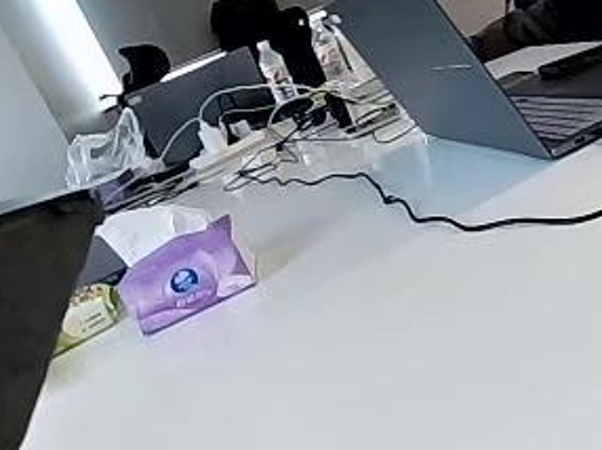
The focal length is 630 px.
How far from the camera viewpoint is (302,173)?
1.194 meters

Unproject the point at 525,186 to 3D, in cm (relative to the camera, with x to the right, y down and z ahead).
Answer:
(23.7, -4.1, 64.8)

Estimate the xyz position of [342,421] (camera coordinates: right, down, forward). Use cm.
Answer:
(2.8, 12.7, 42.2)

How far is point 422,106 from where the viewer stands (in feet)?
2.874

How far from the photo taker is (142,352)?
690 millimetres

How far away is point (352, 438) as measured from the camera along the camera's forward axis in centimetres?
40.0

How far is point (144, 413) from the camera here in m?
0.564

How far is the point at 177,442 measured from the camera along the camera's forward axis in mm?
495

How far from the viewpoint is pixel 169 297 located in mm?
689

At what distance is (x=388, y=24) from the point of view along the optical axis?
2.459ft

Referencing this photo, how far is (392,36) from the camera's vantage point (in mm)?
773
